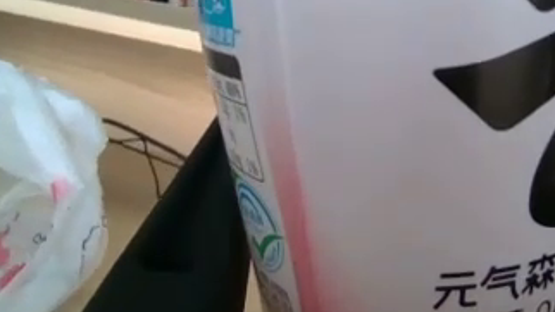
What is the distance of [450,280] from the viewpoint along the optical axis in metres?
0.072

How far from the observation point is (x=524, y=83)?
0.061 meters

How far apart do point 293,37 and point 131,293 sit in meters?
0.042

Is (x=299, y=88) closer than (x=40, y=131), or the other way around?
(x=299, y=88)

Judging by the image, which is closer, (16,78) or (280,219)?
(280,219)

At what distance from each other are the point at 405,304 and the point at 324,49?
0.036m

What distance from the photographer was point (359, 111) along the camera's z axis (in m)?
0.063

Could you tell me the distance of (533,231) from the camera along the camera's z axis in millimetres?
70

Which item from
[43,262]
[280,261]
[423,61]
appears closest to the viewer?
[423,61]

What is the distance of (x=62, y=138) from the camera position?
0.446m

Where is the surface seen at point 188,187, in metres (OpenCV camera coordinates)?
(-0.014, 0.005, 0.099)

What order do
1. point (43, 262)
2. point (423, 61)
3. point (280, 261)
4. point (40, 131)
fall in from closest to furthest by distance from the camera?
point (423, 61), point (280, 261), point (43, 262), point (40, 131)

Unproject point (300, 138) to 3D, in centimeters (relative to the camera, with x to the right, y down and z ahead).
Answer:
(0.3, -0.2, 6.7)

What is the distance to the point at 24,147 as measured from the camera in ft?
1.504

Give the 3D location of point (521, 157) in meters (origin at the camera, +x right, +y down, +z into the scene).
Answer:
(0.029, 0.000, 0.065)

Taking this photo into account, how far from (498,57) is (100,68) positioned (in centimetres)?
67.3

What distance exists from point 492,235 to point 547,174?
1.0cm

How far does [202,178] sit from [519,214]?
2.13 inches

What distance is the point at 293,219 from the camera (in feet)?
0.240

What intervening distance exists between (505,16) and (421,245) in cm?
3.0

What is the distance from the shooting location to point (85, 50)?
68.3cm

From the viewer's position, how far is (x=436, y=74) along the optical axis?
60 millimetres
